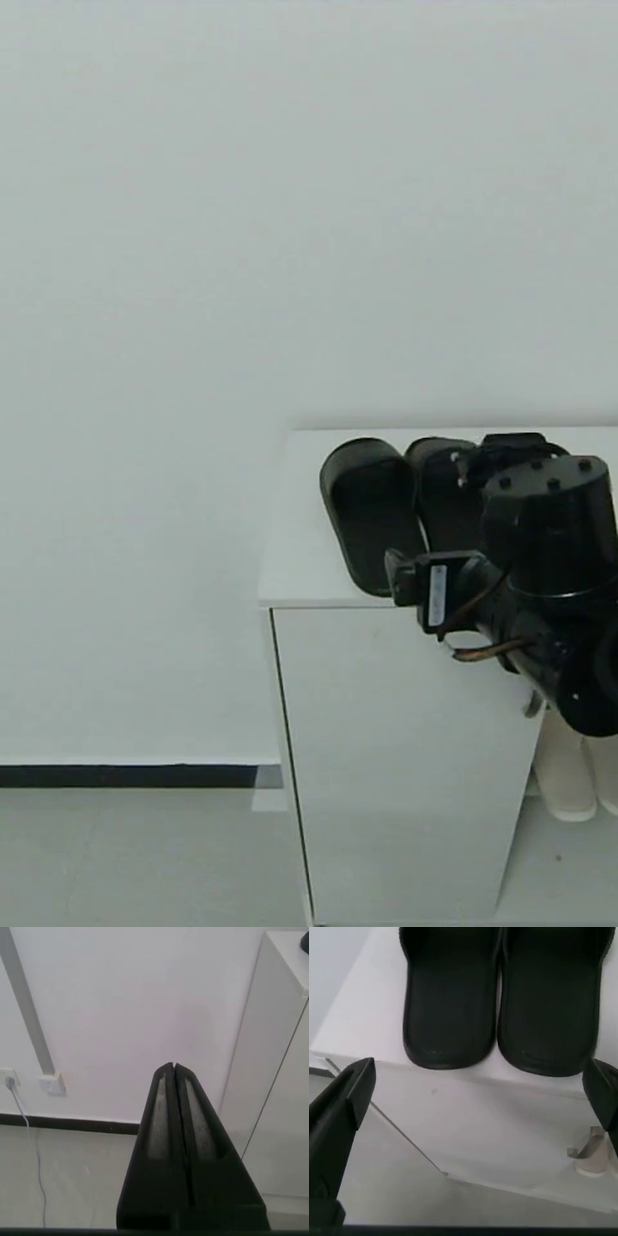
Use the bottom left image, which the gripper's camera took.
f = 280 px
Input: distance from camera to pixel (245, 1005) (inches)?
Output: approximately 24.9 in
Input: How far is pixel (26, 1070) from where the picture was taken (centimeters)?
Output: approximately 82.8 cm
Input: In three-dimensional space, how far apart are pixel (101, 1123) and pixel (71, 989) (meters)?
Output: approximately 0.483 m
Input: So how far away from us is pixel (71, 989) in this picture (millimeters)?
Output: approximately 636 mm
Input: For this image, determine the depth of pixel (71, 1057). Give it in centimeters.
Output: approximately 77.9 cm
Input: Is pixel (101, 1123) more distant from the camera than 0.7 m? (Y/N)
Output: Y
